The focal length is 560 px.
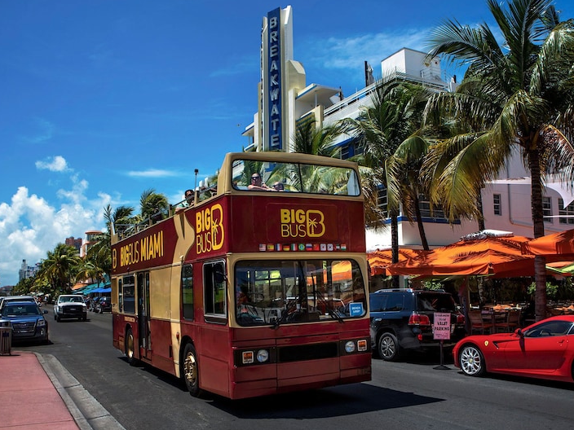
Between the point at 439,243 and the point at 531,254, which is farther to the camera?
the point at 439,243

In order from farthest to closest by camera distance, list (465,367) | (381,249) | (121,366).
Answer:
(381,249)
(121,366)
(465,367)

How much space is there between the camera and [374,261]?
65.2 feet

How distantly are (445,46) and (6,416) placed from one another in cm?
1309

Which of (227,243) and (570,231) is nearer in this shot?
(227,243)

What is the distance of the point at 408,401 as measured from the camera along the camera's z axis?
888 cm

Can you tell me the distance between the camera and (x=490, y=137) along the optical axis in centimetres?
1366

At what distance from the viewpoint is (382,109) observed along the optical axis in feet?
68.1

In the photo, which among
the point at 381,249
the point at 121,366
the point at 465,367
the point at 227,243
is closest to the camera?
the point at 227,243

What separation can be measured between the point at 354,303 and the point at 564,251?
620cm

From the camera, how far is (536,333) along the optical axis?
10.4 metres

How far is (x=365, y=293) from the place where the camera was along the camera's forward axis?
8.98m

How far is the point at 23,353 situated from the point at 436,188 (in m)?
13.7

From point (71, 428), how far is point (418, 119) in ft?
56.0

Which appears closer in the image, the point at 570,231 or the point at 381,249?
the point at 570,231

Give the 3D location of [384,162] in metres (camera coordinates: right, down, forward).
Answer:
(3.58, -1.93, 20.58)

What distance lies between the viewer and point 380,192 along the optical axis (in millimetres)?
26785

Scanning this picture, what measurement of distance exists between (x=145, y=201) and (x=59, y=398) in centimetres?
3729

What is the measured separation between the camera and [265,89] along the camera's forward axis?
121ft

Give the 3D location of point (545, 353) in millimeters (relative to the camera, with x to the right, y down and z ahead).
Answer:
(4618, 2473, 9995)

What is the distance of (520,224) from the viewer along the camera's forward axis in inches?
1209

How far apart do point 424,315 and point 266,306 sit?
6684 millimetres

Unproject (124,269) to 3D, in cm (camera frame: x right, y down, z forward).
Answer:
(-435, 145, 1499)
